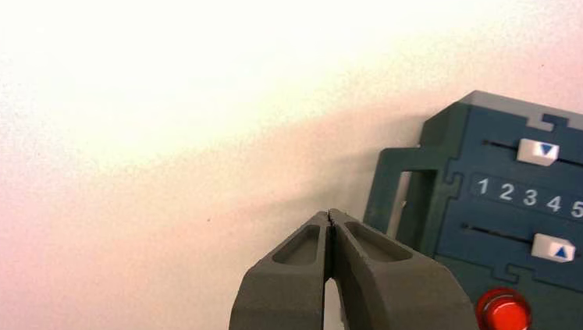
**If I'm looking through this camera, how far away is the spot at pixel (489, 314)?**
Roughly 0.200 m

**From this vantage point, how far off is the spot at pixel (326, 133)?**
Roughly 0.309 m

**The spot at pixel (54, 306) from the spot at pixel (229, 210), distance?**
Roughly 0.190 m

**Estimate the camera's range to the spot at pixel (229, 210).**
Roughly 0.313 m

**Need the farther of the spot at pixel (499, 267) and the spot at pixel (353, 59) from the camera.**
The spot at pixel (353, 59)

